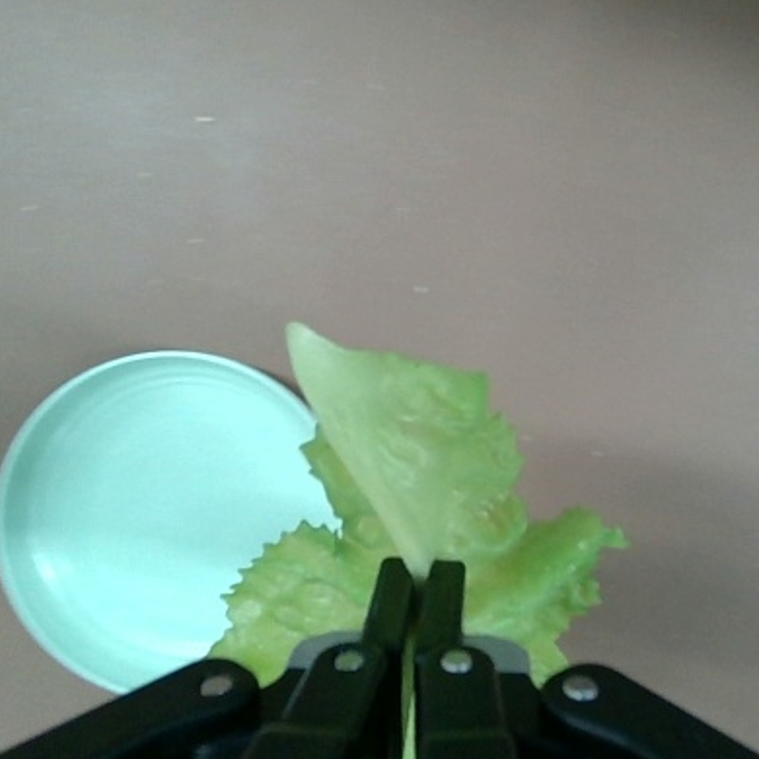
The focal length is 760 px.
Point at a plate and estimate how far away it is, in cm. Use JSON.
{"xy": [148, 479], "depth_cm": 43.2}
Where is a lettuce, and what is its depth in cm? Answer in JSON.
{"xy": [417, 464], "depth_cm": 16.6}
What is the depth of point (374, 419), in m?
0.168
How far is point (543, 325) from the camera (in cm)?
43.9
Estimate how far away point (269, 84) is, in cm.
42.6
